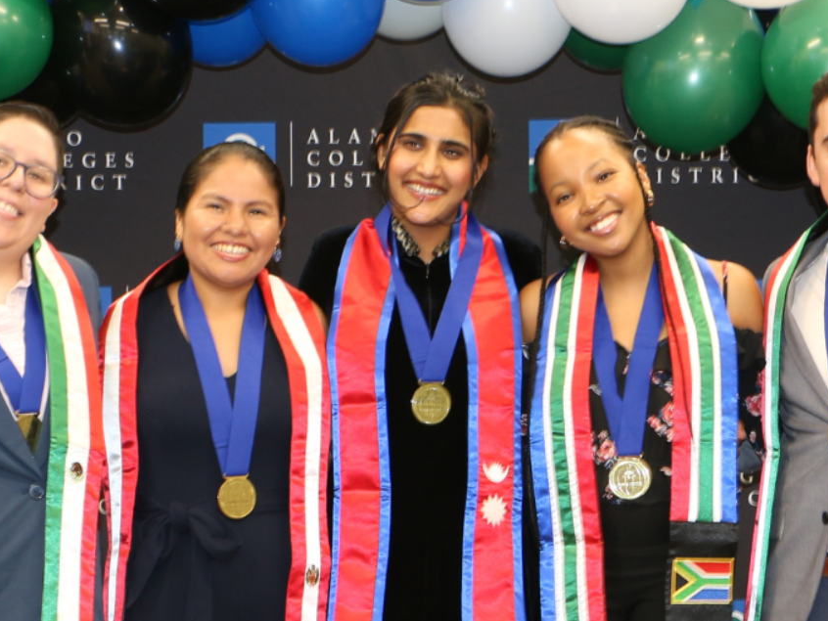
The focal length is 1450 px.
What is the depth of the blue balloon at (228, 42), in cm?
313.9
